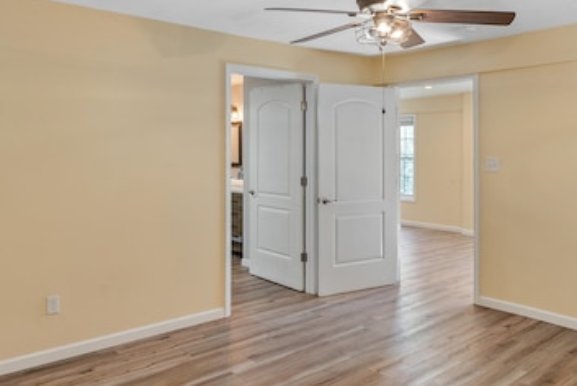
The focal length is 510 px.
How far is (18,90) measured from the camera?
3360mm

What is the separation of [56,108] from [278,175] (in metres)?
2.35

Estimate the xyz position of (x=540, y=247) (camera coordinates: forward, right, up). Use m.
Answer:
(4.20, 2.13, -0.46)

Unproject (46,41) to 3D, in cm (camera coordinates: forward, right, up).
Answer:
(344, -160, 102)

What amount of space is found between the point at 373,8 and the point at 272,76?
2185mm

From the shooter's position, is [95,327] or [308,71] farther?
[308,71]

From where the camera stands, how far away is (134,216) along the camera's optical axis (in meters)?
3.91

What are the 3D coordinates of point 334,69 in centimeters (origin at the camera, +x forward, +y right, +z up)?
(511, 48, 128)

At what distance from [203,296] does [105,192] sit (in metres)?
1.20

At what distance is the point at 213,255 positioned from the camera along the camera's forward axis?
437 cm

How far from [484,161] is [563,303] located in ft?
4.43

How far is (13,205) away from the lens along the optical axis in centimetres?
341

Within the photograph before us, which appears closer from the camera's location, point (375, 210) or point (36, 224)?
point (36, 224)

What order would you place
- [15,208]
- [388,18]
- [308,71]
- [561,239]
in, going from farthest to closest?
[308,71] → [561,239] → [15,208] → [388,18]

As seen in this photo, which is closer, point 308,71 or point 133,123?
point 133,123

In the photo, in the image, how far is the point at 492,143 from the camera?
175 inches

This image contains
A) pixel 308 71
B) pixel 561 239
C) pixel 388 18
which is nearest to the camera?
pixel 388 18

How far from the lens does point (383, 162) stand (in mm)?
5254

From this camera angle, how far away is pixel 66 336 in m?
3.68

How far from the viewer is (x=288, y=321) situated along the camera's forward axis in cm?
433

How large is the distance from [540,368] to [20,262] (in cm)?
345

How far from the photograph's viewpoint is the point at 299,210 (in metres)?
5.09

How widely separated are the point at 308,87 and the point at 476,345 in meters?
2.76
